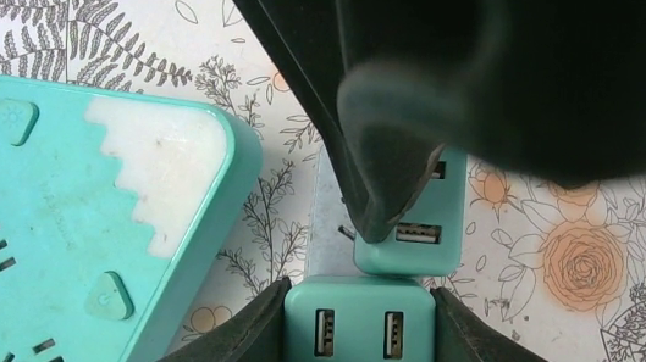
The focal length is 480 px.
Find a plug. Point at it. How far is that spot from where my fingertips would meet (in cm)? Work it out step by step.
Where the fingertips would meet: pixel (359, 297), depth: about 14.9 cm
Plug: pixel (355, 328), depth: about 12.4 cm
Forward = object depth - fingertip depth = 12.4 - 14.9 = -2.5 cm
Right of the fingertips: about -0.1 cm
Down from the fingertips: about 0.5 cm
Straight-line distance = sqrt(forward^2 + right^2 + down^2) = sqrt((-2.5)^2 + (-0.1)^2 + 0.5^2) = 2.6 cm
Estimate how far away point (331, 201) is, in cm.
17.7
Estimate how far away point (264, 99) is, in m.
0.203
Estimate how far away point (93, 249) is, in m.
0.152
